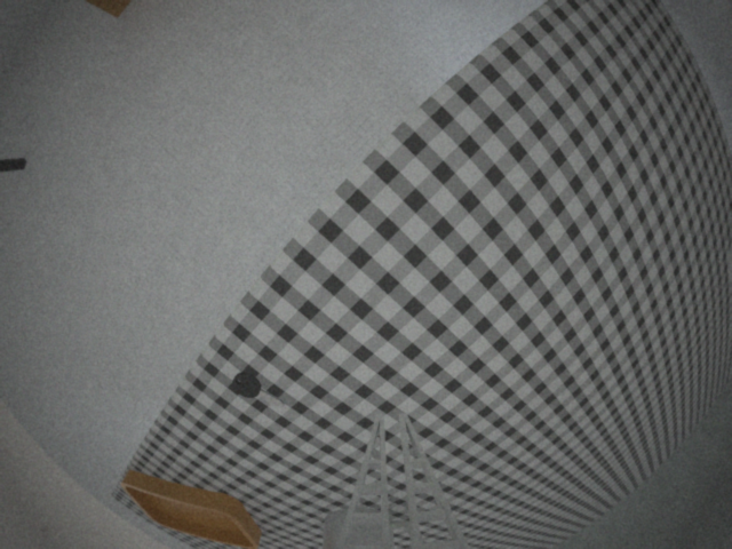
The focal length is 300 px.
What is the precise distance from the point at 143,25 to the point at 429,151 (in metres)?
1.594

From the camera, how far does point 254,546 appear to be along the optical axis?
233 mm

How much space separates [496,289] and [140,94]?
146.4cm

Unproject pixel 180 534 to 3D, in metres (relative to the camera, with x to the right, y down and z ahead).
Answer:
(-0.292, 0.409, 0.282)

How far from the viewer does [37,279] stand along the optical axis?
1.080m

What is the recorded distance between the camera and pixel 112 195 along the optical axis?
0.981 m

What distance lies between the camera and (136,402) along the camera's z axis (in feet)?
4.327

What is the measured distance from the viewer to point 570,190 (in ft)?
0.489

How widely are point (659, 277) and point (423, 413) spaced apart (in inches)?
8.99

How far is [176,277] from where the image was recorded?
3.612 feet

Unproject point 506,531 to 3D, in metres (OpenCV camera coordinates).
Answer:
(0.192, 0.351, 0.274)

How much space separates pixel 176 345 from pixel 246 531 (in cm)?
124.2

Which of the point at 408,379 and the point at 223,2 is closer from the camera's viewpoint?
the point at 408,379

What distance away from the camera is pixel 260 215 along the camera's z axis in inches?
40.94

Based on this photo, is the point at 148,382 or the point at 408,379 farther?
the point at 148,382

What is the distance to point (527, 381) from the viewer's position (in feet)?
0.618

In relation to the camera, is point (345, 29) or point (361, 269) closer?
point (361, 269)

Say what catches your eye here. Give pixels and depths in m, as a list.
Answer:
- tray [191, 516]: 0.248 m
- key [253, 388]: 0.181 m
